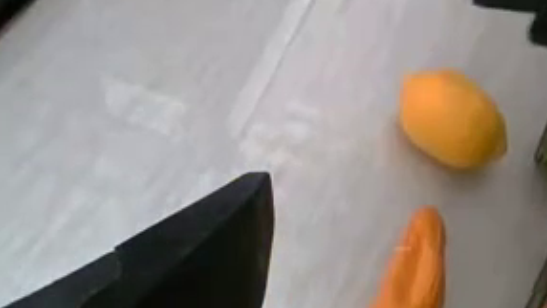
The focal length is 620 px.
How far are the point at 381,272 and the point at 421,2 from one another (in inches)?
8.92

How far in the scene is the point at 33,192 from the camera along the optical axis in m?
0.391

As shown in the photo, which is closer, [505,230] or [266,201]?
[266,201]

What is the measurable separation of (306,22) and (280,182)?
5.26 inches

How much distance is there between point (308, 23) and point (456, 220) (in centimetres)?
18.2

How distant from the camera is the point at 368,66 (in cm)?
45.0

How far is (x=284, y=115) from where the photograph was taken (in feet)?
1.398

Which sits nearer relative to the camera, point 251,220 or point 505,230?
point 251,220

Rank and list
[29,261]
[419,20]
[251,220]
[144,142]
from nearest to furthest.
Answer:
[251,220], [29,261], [144,142], [419,20]

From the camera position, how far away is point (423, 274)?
351 millimetres

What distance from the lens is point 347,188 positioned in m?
0.405

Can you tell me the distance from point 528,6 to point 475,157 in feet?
0.596

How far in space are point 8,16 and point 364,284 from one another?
293 mm

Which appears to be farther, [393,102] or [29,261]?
[393,102]

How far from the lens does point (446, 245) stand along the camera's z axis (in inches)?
15.36

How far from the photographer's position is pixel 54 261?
0.375m

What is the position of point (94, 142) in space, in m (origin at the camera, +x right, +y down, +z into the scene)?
(-0.107, -0.008, 0.408)

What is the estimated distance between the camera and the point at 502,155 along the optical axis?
40.0 centimetres

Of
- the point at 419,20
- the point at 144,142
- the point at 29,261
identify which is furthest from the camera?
the point at 419,20

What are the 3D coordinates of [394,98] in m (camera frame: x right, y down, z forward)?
(0.088, -0.040, 0.439)

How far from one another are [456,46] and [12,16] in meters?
0.316

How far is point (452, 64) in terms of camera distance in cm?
45.7

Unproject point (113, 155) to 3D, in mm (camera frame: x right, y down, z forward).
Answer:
(-95, 0, 405)
